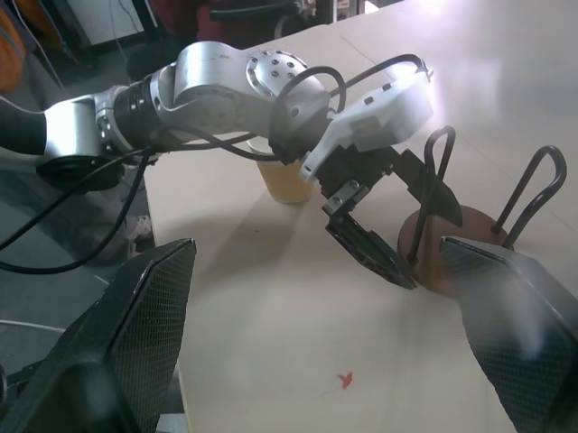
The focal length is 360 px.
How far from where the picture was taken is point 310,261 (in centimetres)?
34.8

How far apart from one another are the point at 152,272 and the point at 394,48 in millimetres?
631

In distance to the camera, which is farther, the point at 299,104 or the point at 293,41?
the point at 293,41

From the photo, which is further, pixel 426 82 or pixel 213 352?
pixel 213 352

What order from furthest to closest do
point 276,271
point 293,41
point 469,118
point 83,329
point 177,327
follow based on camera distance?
point 293,41 > point 469,118 > point 276,271 > point 177,327 > point 83,329

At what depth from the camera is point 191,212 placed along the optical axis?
0.415 m

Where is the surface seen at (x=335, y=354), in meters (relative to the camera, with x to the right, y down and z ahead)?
(0.042, 0.113, 0.290)

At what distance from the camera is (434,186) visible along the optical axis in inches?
11.21

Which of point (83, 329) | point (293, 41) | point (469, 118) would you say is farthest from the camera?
point (293, 41)

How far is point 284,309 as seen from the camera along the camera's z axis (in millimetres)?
322

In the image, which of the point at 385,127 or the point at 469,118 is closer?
the point at 385,127

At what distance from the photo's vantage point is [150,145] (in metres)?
0.309

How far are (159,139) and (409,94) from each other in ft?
0.660

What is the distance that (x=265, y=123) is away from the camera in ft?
0.918

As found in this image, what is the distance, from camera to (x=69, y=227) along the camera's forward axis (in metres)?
0.884

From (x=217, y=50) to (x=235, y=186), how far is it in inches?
7.34

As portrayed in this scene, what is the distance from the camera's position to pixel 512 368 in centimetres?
7.2

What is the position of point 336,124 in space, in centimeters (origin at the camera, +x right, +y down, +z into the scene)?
(3.4, -6.1, 23.6)

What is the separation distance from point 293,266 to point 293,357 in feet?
0.285

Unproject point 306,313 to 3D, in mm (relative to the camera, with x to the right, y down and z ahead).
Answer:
(20, 86, 316)

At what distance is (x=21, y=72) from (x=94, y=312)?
0.953 metres

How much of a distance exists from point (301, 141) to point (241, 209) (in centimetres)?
15.2

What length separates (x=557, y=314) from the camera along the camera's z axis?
63mm
